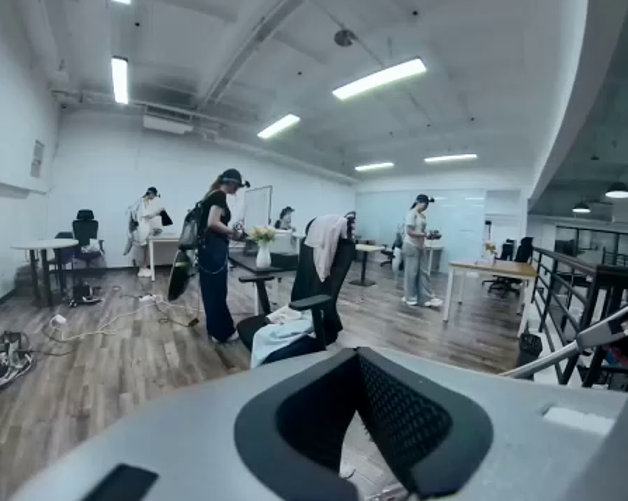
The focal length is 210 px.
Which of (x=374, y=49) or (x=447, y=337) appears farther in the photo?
(x=374, y=49)

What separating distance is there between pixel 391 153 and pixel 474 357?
19.429ft

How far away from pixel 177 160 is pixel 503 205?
7.638 meters

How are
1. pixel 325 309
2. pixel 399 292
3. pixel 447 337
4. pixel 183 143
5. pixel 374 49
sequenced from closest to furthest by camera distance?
pixel 325 309
pixel 447 337
pixel 374 49
pixel 399 292
pixel 183 143

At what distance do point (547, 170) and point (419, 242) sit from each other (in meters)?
2.226

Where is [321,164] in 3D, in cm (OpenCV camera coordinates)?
(14.8, -239.3, 569.7)

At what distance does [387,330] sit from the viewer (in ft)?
6.986

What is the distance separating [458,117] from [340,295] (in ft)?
14.627

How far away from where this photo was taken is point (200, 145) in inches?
167.62

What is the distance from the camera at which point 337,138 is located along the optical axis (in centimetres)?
548.6

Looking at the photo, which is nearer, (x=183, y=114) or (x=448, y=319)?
(x=448, y=319)

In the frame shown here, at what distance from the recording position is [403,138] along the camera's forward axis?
4751 millimetres

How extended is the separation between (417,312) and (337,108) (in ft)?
13.960

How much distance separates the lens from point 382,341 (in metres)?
1.914

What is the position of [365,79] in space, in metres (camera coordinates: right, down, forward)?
(0.525, -1.991, 1.985)

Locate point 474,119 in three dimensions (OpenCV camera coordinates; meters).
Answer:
(3.354, -2.864, 3.295)

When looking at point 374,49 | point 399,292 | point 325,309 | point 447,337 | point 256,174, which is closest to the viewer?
point 325,309

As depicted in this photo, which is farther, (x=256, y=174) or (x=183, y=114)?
(x=256, y=174)

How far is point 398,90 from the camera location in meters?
3.073

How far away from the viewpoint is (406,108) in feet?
11.816

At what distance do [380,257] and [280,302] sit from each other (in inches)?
171.26

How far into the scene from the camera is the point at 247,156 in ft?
15.974

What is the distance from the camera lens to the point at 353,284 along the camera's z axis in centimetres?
395.2
